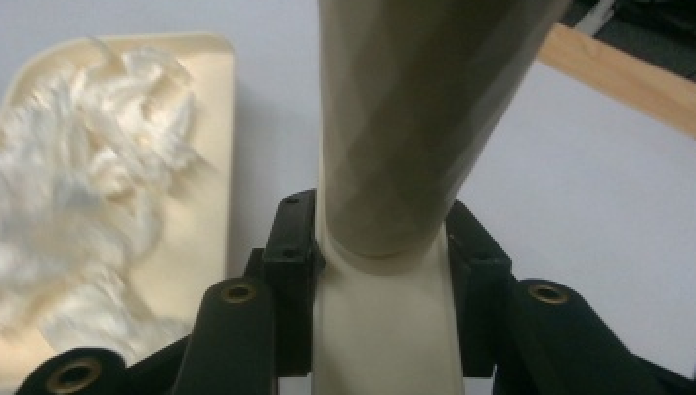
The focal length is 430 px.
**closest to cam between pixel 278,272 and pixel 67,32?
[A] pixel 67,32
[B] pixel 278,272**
B

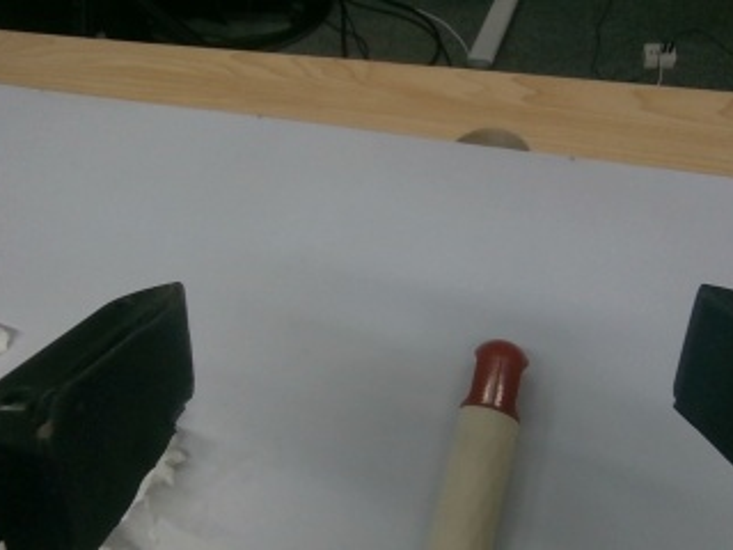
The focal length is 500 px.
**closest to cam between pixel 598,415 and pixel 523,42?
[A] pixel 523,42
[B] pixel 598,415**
B

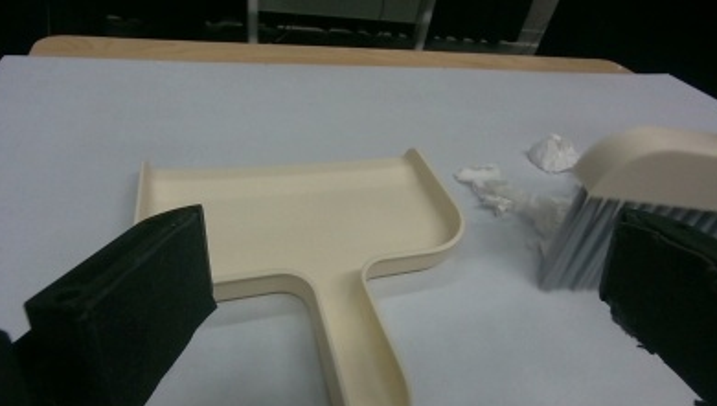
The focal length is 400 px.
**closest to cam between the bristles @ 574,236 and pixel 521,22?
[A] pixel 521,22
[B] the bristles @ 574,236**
B

